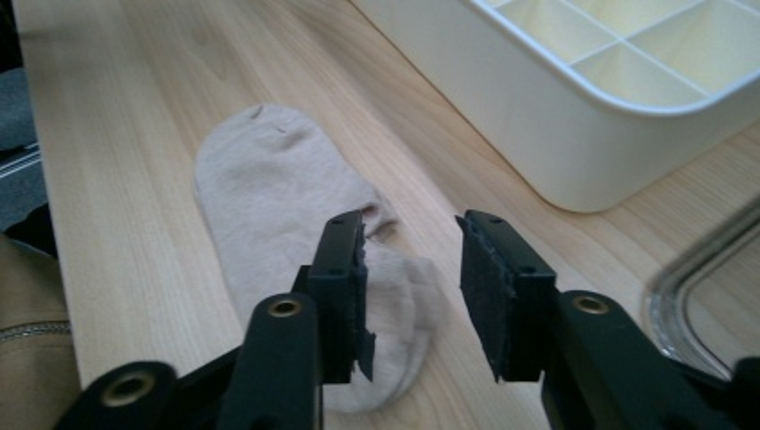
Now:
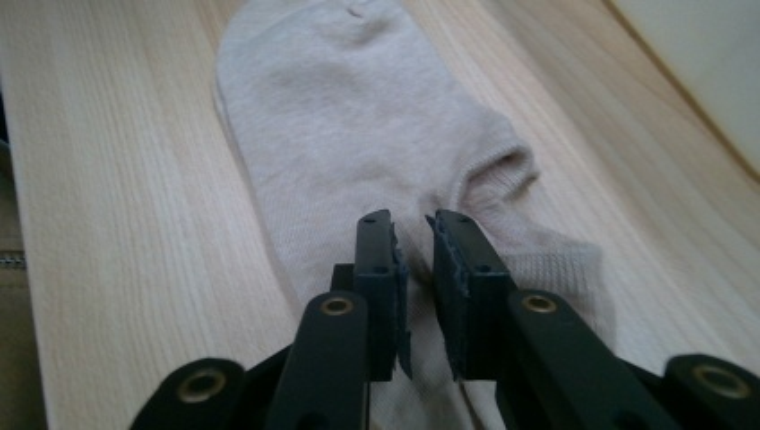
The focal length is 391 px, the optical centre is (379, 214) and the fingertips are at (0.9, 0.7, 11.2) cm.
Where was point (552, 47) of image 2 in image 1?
[418, 135]
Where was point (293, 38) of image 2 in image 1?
[241, 148]
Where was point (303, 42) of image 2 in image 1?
[248, 150]
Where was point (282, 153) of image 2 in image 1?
[234, 219]
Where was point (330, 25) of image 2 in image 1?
[265, 139]
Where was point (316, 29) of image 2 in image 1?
[256, 142]
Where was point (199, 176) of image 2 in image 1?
[187, 247]
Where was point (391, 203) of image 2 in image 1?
[301, 244]
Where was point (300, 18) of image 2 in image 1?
[246, 136]
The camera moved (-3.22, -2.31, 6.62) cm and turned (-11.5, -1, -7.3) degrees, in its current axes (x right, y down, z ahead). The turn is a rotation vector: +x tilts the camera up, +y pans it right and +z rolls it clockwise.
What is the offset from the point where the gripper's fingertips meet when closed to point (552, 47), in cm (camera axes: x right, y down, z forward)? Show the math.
Same point in image 1: (418, 135)
Lens distortion: small
Without the rotation = (418, 135) rotated by (11.5, 1, 7.3) degrees = (443, 55)
Shift in x = 443 - 552 = -109 px
Pixels from centre = 443 - 379 = 64 px
Depth = (focal length * move right - pixels from centre * move ahead) / shift = (391 * (-3.22) - 64 * 6.62) / (-109) = (-1259.02 - 423.68) / (-109) = -1682.7 / (-109) = 15.4 cm
Right of the camera = (x - centre x) * depth / focal length = (552 - 379) * 15.4 / 391 = 6.8 cm
Down from the camera = (y - centre y) * depth / focal length = (47 - 214) * 15.4 / 391 = -6.6 cm
Offset = (right, down, depth) - fingertips = (6.8, -6.6, 15.4) - (0.9, 0.7, 11.2) = (5.9, -7.3, 4.2) cm
Between the fingers? no
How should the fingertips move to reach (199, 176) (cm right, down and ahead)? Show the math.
Same point in image 1: (187, 247)
Lens distortion: small
Without the rotation = (187, 247) rotated by (11.5, 1, 7.3) degrees = (196, 144)
Shift in y = 144 - 176 = -32 px
Pixels from centre = 144 - 214 = -70 px
Depth = (focal length * move down - pixels from centre * move ahead) / shift = (391 * (-2.31) - (-70) * 6.62) / (-32) = (-903.21 - (-463.4)) / (-32) = -439.81 / (-32) = 13.7 cm
Right of the camera = (x - centre x) * depth / focal length = (199 - 379) * 13.7 / 391 = -6.3 cm
Down from the camera = (y - centre y) * depth / focal length = (176 - 214) * 13.7 / 391 = -1.3 cm
Offset = (right, down, depth) - fingertips = (-6.3, -1.3, 13.7) - (0.9, 0.7, 11.2) = (-7.2, -2.0, 2.5) cm
Between the fingers? no
